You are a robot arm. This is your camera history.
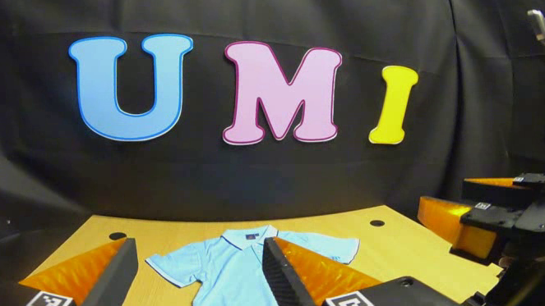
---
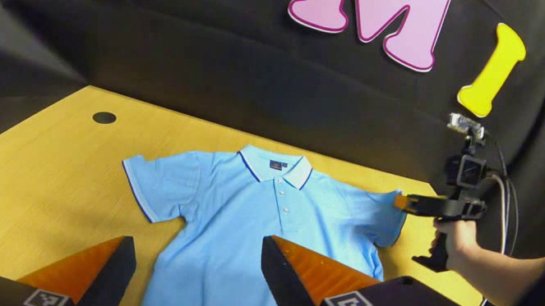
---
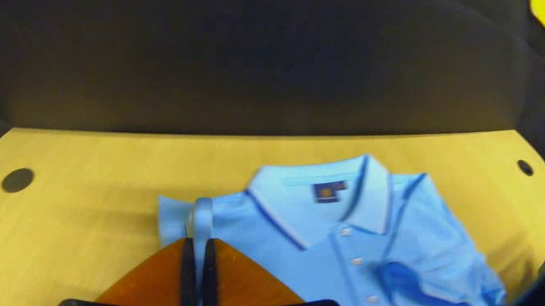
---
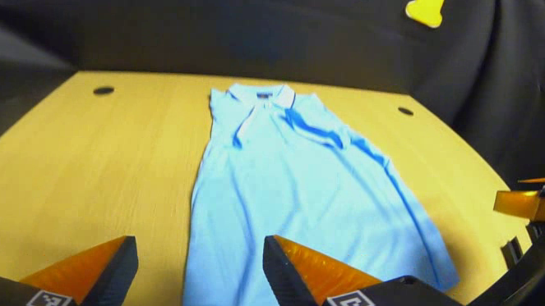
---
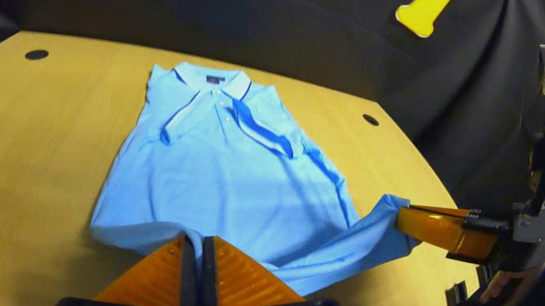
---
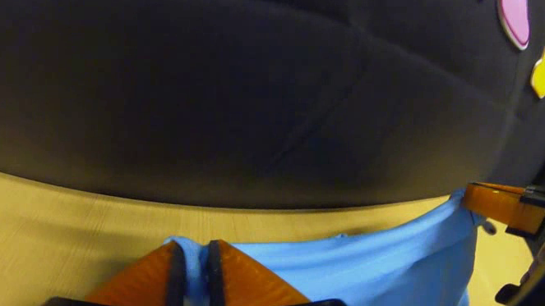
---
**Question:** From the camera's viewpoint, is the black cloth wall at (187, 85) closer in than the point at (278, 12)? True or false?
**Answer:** False

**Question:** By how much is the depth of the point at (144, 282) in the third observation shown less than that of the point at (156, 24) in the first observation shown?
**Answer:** 18.2 inches

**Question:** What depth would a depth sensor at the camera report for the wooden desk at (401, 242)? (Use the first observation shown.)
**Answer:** Around 28.2 inches

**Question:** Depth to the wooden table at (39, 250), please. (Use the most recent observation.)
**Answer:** Around 6.6 inches

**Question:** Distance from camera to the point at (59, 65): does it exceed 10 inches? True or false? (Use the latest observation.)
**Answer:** False

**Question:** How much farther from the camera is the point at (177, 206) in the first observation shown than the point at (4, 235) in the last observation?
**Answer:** 24.4 inches

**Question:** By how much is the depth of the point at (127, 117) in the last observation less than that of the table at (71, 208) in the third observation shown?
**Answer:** 1.9 inches

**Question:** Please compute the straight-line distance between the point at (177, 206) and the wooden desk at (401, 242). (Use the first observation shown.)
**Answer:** Around 28.3 inches

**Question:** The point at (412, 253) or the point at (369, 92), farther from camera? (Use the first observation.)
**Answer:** The point at (369, 92)

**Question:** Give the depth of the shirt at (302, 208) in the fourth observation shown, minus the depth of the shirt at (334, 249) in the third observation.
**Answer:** 4.8 inches

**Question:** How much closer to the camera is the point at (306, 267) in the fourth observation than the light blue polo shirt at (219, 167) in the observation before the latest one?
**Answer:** 8.8 inches

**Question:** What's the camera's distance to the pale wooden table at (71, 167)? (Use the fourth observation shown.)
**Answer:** Around 12.3 inches

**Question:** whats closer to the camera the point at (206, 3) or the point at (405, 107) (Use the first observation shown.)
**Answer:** The point at (206, 3)

